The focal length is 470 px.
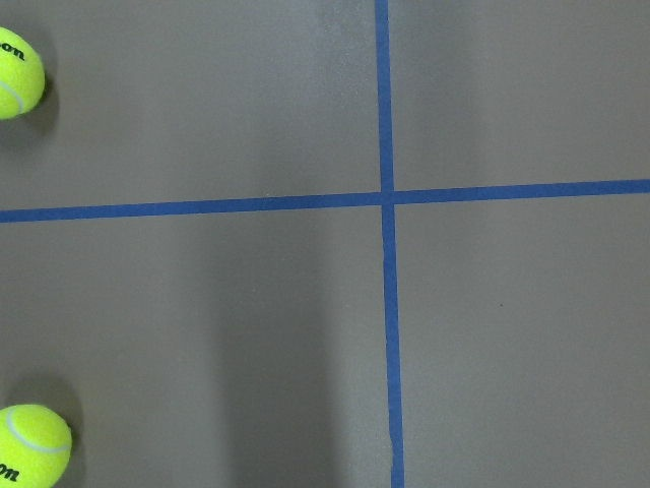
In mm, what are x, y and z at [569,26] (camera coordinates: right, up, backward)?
(182, 161, -348)

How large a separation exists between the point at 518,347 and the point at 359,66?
0.803 feet

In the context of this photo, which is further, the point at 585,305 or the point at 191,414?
the point at 191,414

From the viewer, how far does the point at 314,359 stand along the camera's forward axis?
14.31 inches

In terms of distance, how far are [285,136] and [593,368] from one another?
0.949ft

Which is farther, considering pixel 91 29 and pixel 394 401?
pixel 91 29

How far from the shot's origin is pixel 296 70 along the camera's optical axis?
36.7cm

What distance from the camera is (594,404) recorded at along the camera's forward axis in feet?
1.129

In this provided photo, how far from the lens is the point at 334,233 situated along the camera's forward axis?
0.363 m

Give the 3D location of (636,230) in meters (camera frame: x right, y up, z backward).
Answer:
(0.228, 0.009, -0.342)

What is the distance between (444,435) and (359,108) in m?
0.258

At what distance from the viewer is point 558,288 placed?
347 mm

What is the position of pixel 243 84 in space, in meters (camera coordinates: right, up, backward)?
(-0.065, 0.125, -0.371)

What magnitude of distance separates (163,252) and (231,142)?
10.3cm

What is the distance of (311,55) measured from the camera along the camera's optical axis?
1.201 feet

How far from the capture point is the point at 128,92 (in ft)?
1.247

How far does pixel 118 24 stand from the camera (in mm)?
382

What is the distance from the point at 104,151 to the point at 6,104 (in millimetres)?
73

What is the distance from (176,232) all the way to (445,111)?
230 millimetres

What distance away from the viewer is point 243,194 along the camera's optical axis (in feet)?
1.214

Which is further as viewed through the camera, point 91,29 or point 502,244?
point 91,29
